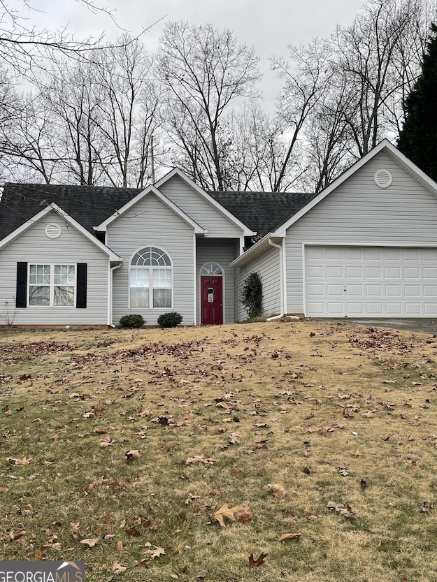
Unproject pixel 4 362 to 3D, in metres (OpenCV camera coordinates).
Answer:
(-4.73, 1.59, 12.62)

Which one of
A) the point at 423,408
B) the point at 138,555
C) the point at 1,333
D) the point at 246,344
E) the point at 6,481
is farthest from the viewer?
the point at 1,333

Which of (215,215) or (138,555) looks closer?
(138,555)

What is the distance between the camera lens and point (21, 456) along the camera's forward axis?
6.52 m

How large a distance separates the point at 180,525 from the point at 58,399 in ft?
13.9

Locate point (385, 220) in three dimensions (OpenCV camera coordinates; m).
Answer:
(5.58, -2.36, 19.08)

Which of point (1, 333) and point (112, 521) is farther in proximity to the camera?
point (1, 333)

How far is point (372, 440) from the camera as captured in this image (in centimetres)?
665

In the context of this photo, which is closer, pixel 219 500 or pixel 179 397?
pixel 219 500

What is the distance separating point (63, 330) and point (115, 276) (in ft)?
9.68

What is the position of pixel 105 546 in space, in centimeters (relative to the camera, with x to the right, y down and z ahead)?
(-94, 214, 477)

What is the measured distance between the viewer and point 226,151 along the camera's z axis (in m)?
37.4

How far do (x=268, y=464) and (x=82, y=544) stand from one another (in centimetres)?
216

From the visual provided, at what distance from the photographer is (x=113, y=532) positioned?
4.97m

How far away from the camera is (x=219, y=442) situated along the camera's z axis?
264 inches

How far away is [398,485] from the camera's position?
5.58 metres

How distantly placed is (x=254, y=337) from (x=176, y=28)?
29673 mm

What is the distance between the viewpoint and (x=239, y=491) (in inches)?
220

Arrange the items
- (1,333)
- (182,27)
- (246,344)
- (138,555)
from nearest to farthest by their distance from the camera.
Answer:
(138,555) → (246,344) → (1,333) → (182,27)

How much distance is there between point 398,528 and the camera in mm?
4861

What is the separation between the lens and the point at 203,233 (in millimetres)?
22397

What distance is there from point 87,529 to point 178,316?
16353mm

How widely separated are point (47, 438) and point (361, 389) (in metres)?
4.68
